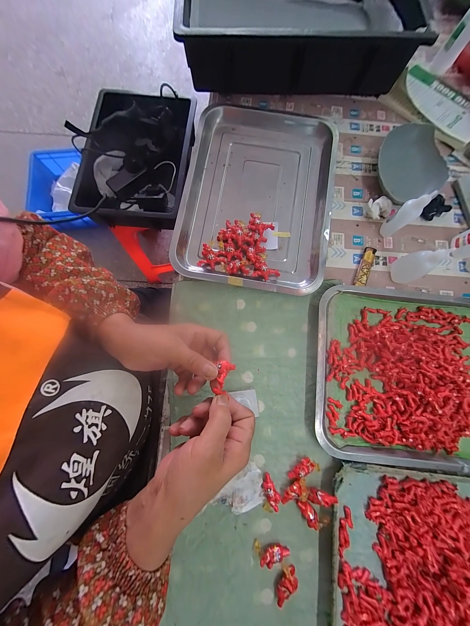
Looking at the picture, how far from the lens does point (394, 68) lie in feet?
1.241

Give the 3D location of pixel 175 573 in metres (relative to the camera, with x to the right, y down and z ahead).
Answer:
(-0.081, 0.357, 0.280)

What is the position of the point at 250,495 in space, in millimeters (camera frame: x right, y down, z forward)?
(22, 265, 298)

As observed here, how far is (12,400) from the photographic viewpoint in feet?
0.567

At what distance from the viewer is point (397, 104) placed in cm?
41.3

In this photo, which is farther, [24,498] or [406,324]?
[406,324]

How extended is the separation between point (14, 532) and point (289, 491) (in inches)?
11.57

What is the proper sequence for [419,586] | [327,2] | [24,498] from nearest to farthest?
[24,498] → [419,586] → [327,2]

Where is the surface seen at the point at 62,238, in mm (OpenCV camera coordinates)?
(-261, -112, 308)

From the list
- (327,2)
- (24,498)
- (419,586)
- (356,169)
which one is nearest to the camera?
(24,498)

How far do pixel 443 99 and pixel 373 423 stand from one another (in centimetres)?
64.6

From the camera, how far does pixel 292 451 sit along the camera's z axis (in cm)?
31.3

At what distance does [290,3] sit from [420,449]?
929 millimetres

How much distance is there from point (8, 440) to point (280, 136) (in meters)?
0.567

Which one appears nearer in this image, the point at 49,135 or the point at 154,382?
the point at 154,382

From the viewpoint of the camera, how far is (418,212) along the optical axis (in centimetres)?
31.4

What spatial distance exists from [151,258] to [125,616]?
1.208 metres

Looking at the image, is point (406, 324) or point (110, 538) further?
point (406, 324)

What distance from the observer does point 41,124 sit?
4.206 feet

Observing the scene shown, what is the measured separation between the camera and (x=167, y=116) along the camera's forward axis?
2.135ft

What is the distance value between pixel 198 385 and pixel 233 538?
235 millimetres

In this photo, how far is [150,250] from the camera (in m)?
1.168

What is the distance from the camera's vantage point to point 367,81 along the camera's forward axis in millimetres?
401
